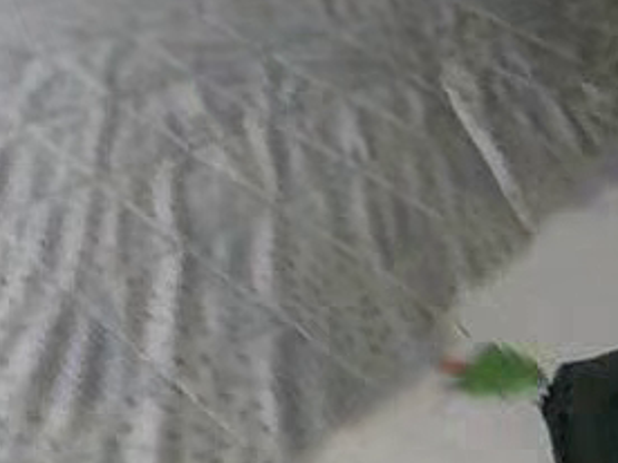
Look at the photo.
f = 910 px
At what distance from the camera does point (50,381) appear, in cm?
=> 52.2 centimeters, roughly.
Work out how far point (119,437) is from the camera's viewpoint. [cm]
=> That's 49.9 centimeters.
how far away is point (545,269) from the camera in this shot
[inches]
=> I'd estimate 19.3 inches.
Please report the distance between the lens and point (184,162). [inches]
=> Roughly 28.8 inches from the viewpoint.
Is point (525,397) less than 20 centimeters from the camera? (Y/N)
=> N
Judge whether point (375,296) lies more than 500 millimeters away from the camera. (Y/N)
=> Y
